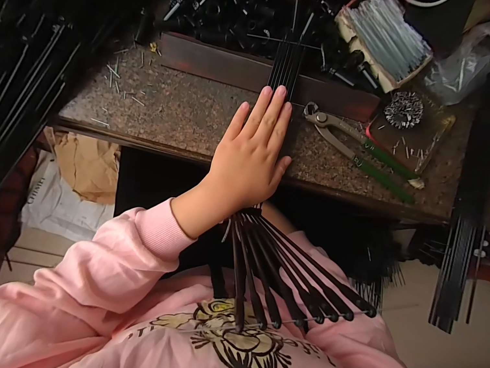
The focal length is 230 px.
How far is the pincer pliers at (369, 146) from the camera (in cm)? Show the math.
Edge pixels: (303, 111), (414, 198)
Actual span across the view ≈ 19.2 cm
Span in the image = √((414 − 303)² + (198 − 111)²) = 141 px
Depth = focal length × actual span / span in the image = 230 × 19.2 / 141 = 31.3 cm
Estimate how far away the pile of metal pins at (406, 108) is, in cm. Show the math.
Edge pixels: (383, 110), (423, 110)
Actual span across the view ≈ 5.7 cm
Span in the image = 423 − 383 = 40 px
Depth = focal length × actual span / span in the image = 230 × 5.7 / 40 = 32.8 cm
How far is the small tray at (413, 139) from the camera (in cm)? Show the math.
Edge pixels: (375, 116), (430, 158)
Actual span across the view ≈ 10.1 cm
Span in the image = √((430 − 375)² + (158 − 116)²) = 69 px
Depth = focal length × actual span / span in the image = 230 × 10.1 / 69 = 33.7 cm
